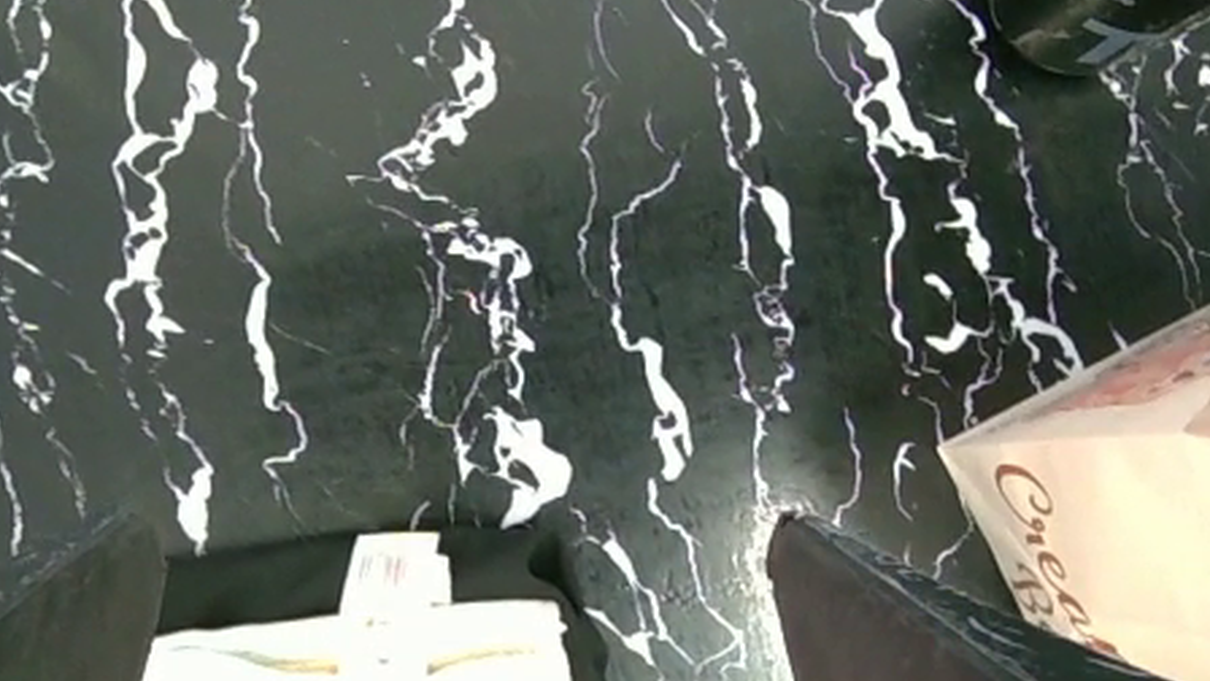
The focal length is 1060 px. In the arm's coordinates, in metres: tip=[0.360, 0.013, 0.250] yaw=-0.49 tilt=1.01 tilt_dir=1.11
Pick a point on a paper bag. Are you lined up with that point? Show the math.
Paper bag: at (1157, 503)
Where the gripper would land if it went straight down: (505, 548)
Gap right in the picture ≈ 0.166 m
Gap up in the picture ≈ 0.012 m
Picture right, in the arm's axes = (cos(yaw), sin(yaw)) = (cos(-0.49), sin(-0.49)) = (0.882, -0.471)
Picture up, in the arm's axes = (-sin(yaw), cos(yaw)) = (0.471, 0.882)
Move = gap right × picture right + gap up × picture up = 0.166 × (0.882, -0.471) + 0.012 × (0.471, 0.882) = (0.152, -0.068) m
Target = tip + move = (0.360, 0.013) + (0.152, -0.068) = (0.512, -0.055) m
Distance to move = √(0.152² + (-0.068)²) = 0.167 m
Lined up (within 0.02 m)? 0.167 ≥ 0.02, so no
